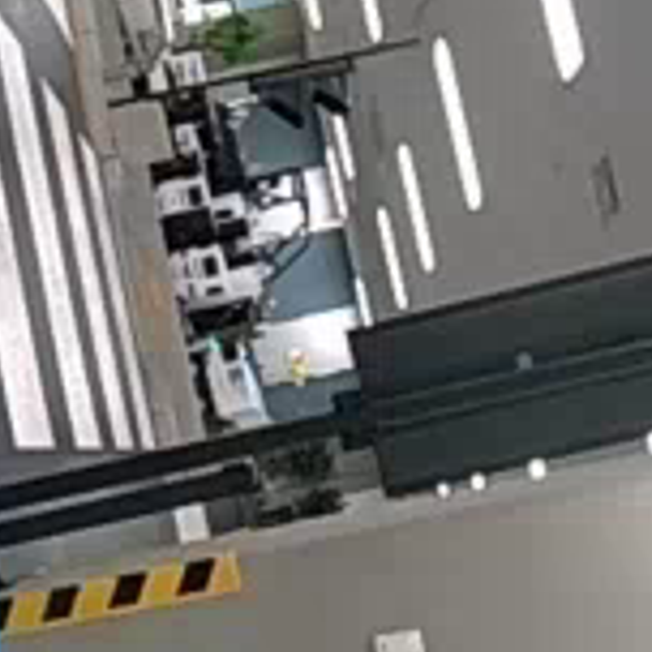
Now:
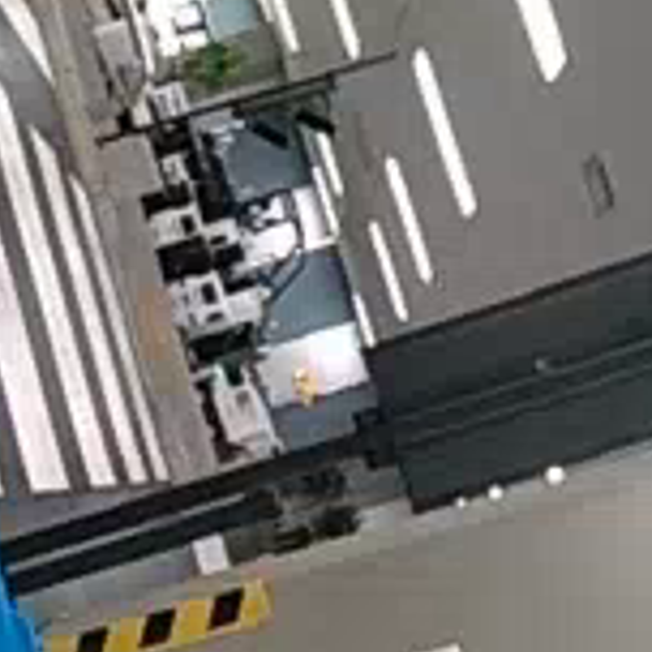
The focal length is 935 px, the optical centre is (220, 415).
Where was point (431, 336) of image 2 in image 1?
[419, 323]
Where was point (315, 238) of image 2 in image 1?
[321, 219]
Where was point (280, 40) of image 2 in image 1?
[304, 17]
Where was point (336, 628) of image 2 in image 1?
[303, 604]
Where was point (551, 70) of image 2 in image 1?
[567, 70]
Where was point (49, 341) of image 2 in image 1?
[45, 299]
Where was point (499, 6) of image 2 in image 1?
[523, 0]
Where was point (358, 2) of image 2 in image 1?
out of view
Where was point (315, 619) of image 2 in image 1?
[282, 594]
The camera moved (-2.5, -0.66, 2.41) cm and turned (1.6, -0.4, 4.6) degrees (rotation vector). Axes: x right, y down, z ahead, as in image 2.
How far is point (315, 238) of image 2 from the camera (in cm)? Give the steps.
Same point in image 1: (321, 219)
Lens distortion: small
Corrected for the turn = (321, 219) rotated by (-1.6, 0.4, -4.6) degrees = (312, 238)
Shift in x = 312 - 315 = -3 px, too small to triangulate
Depth by eye ≈ 882.0 cm
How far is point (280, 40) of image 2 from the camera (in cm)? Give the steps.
Same point in image 1: (304, 17)
Lens distortion: small
Corrected for the turn = (304, 17) rotated by (-1.6, 0.4, -4.6) degrees = (279, 42)
Shift in y = 42 - 40 = 2 px, too small to triangulate
Depth by eye ≈ 826.2 cm
